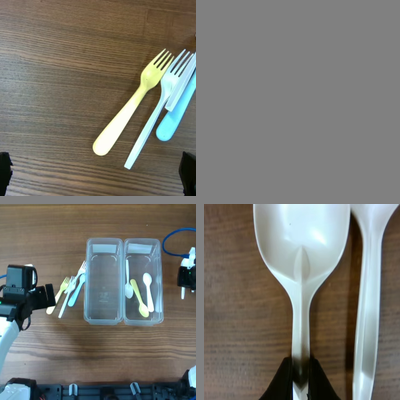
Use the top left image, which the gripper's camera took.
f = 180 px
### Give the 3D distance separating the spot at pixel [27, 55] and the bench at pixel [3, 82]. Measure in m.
About 0.05 m.

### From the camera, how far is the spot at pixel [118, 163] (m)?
About 0.23 m.

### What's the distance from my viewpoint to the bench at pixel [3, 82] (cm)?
About 22 cm.

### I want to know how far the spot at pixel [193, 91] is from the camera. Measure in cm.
About 24 cm.

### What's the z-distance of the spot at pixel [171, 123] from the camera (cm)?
About 23 cm.

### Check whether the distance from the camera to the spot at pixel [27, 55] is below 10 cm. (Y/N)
N.

